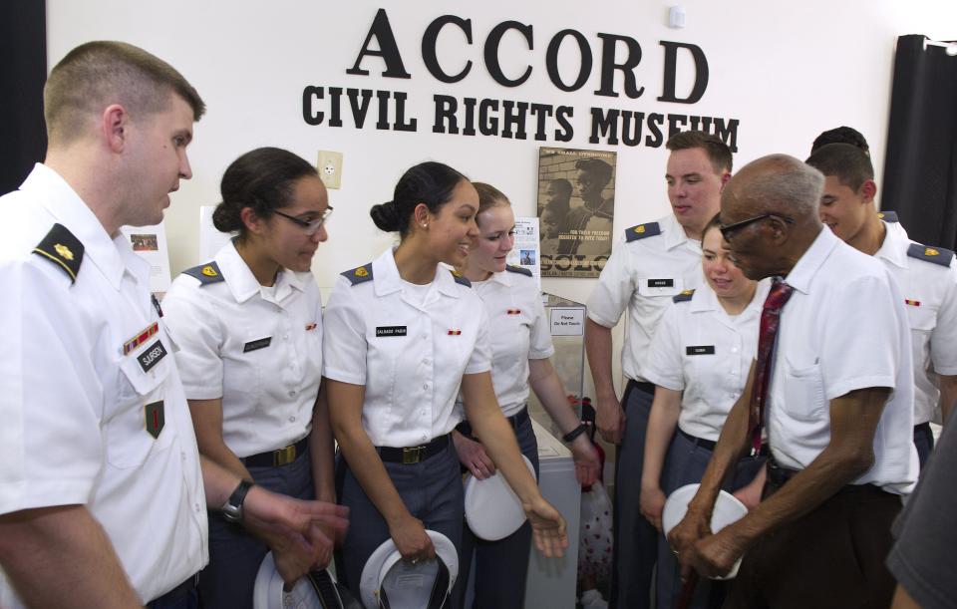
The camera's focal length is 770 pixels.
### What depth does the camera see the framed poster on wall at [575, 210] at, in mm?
3303

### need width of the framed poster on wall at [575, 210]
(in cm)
32.6

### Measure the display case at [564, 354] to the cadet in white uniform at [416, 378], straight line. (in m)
1.181

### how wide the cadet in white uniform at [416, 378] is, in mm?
367

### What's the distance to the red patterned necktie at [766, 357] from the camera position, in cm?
152.9

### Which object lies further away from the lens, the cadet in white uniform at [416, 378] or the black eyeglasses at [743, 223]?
cadet in white uniform

